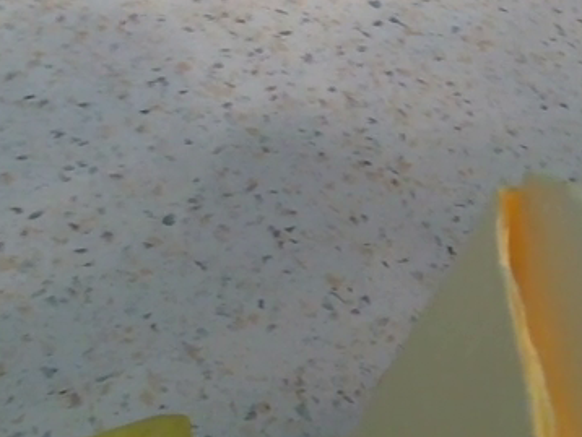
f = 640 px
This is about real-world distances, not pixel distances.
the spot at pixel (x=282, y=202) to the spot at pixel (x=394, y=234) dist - 1.3 inches
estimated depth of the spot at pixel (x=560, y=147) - 8.1 inches
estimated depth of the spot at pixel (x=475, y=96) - 8.1 inches
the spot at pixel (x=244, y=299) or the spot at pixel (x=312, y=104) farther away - the spot at pixel (x=312, y=104)
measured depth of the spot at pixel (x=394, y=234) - 6.9 inches
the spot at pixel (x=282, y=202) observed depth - 6.7 inches
